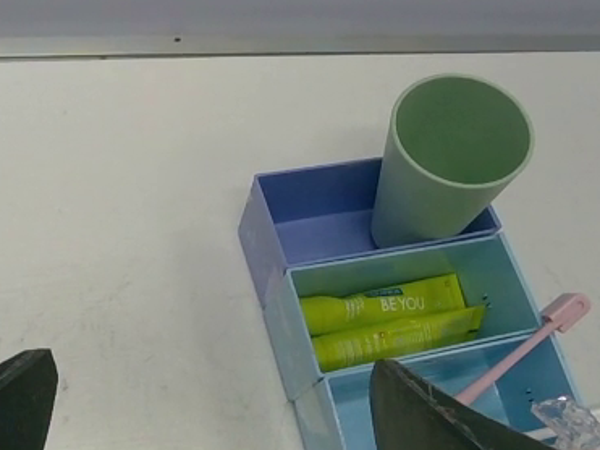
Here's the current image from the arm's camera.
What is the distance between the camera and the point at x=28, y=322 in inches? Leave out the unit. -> 16.5
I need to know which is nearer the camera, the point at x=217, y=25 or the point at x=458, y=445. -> point at x=458, y=445
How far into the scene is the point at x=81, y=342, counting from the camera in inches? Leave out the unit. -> 16.6
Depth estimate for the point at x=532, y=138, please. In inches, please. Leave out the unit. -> 16.2
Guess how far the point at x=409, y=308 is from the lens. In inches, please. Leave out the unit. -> 18.8
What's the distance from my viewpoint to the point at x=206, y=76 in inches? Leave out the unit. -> 22.5
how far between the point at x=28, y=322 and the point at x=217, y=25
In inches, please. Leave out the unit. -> 13.4
